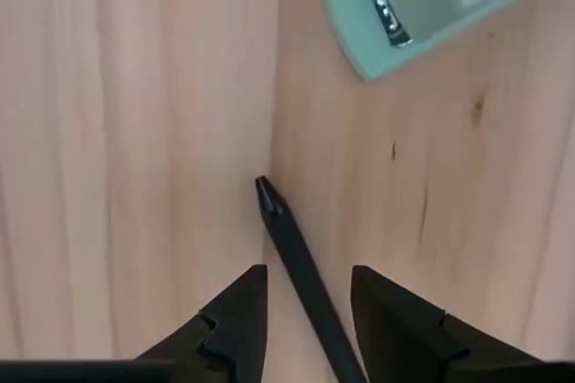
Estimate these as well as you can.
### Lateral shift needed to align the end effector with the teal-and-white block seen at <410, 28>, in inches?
1.1 in right.

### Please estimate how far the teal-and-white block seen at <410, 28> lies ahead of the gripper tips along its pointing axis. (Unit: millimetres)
~29 mm.

